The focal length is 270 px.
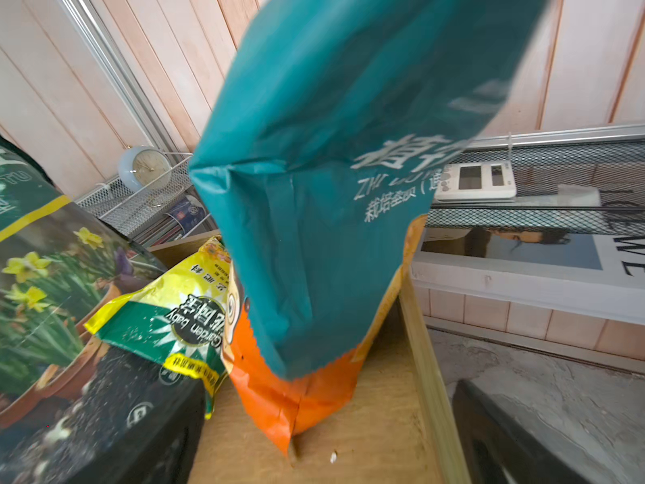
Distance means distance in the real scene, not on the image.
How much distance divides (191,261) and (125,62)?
0.550 m

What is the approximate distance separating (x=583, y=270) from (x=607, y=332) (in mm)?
312

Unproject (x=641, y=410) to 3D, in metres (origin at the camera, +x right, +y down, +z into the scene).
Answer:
(0.487, 0.239, 0.401)

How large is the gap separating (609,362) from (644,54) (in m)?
0.459

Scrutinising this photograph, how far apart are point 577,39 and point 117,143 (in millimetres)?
750

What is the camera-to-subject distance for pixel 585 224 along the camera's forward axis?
0.229 meters

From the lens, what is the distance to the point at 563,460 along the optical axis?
1.277 ft

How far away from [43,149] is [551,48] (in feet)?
2.506

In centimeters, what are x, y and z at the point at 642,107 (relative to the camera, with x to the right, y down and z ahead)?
(32.6, -12.8, 26.5)

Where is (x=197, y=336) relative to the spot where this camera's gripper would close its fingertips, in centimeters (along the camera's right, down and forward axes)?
(-9.8, 1.7, 11.3)

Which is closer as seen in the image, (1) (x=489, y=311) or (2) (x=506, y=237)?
(2) (x=506, y=237)

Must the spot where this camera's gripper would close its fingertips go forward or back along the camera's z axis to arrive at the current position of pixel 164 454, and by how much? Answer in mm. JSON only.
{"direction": "back", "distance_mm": 29}

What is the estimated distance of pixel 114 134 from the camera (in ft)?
1.865

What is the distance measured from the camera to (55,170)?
50.3 cm

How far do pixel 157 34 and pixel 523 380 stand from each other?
87.4cm

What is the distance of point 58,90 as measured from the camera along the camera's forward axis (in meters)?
0.495

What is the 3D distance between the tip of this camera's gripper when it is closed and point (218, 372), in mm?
146

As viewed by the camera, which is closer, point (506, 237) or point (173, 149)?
point (506, 237)

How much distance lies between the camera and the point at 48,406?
17.1cm

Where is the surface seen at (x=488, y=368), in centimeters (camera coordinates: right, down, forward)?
(31.5, 22.3, 50.5)

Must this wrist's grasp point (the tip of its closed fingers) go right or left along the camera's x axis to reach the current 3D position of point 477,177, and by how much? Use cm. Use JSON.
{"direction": "right", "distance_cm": 18.1}

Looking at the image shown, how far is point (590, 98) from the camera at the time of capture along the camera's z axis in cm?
28.0

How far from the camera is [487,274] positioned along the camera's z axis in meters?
0.296

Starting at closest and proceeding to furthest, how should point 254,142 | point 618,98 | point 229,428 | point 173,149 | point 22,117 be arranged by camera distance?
1. point 254,142
2. point 229,428
3. point 618,98
4. point 22,117
5. point 173,149

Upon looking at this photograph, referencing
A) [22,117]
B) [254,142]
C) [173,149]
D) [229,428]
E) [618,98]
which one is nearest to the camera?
[254,142]

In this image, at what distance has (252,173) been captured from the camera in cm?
6.6

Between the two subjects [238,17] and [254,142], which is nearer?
[254,142]
